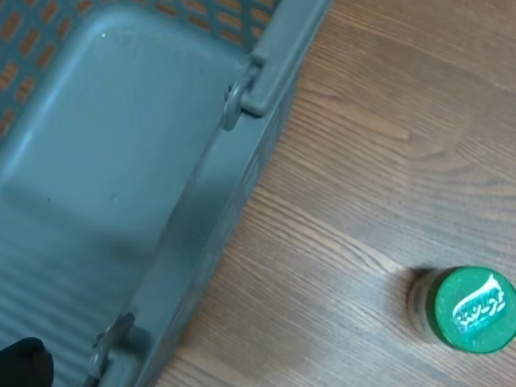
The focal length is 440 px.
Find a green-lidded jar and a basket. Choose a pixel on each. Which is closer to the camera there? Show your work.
Green-lidded jar: pixel (462, 297), depth ≈ 32.6 cm
Basket: pixel (74, 92), depth ≈ 44.4 cm
Compare the depths: 32.6 < 44.4
Closer: green-lidded jar
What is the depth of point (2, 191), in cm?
42.4
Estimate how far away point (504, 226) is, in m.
0.421
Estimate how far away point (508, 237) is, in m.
0.419
